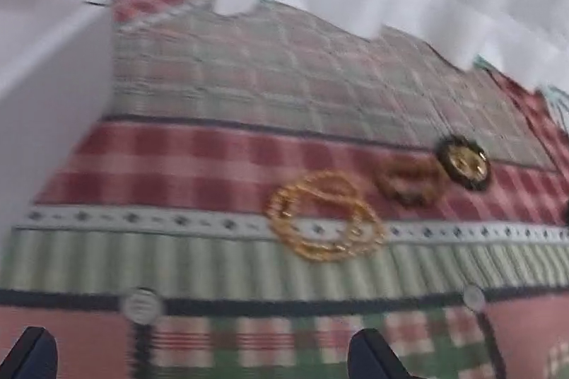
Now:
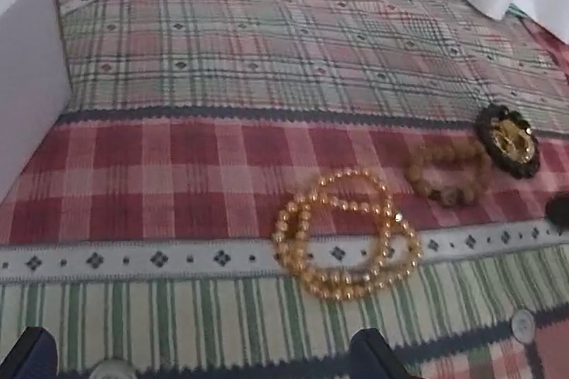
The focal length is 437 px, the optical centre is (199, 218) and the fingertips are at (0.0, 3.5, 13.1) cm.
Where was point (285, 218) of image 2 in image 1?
[278, 201]
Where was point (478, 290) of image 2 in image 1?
[434, 268]
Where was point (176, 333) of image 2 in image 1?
[192, 273]
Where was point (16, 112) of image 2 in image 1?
[79, 103]
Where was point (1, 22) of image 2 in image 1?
[75, 34]
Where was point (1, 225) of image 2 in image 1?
[54, 189]
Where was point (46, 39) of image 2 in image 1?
[104, 54]
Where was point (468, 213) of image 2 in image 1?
[426, 211]
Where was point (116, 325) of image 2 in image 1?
[146, 264]
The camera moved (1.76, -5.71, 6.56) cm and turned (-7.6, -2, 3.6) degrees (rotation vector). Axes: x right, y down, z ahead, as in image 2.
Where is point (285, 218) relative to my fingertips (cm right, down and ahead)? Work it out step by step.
Same point in image 1: (278, 201)
Lens distortion: small
Corrected for the turn = (278, 201) rotated by (7.6, 2, -3.6) degrees = (292, 136)
Parallax in y = 136 − 218 = -82 px
Pixels from centre = 136 − 218 = -82 px
Depth = (focal length × move down − pixels from centre × move ahead) / parallax = (437 × (-5.71) − (-82) × 6.56) / (-82) = (-2495.27 − (-537.92)) / (-82) = -1957.35 / (-82) = 23.9 cm
Right of the camera = (x − centre x) × depth / focal length = (285 − 199) × 23.9 / 437 = 4.7 cm
Down from the camera = (y − centre y) × depth / focal length = (218 − 218) × 23.9 / 437 = 0.0 cm
Offset = (right, down, depth) − fingertips = (4.7, 0.0, 23.9) − (0.0, 3.5, 13.1) = (4.7, -3.5, 10.8) cm
Between the fingers? no
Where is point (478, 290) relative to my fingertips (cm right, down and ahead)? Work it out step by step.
Same point in image 1: (434, 268)
Lens distortion: too large to triangulate
Depth by eye ≈ 22.5 cm
Right of the camera ≈ 17.1 cm
Down from the camera ≈ 4.5 cm
Offset = (right, down, depth) − fingertips = (17.1, 4.5, 22.5) − (0.0, 3.5, 13.1) = (17.1, 1.0, 9.4) cm
Between the fingers? no
